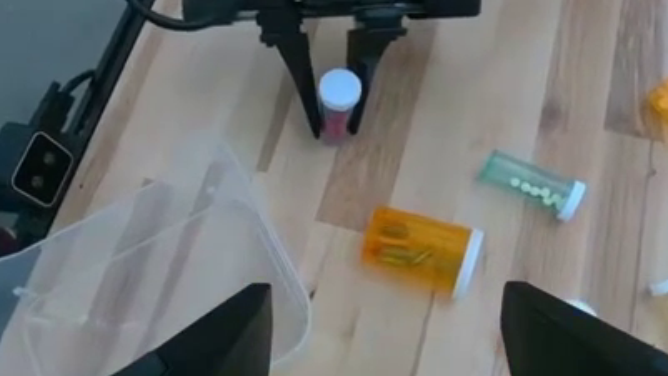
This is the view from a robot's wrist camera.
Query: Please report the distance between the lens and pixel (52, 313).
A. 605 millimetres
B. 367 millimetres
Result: B
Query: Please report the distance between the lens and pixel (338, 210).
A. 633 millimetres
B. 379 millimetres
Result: B
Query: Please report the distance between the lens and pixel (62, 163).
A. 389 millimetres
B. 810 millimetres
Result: A
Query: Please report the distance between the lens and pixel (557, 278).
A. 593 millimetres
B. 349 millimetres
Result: B
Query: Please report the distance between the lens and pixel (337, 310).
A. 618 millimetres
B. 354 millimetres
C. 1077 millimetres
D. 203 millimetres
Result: B
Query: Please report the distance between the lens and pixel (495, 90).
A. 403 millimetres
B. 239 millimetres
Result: A
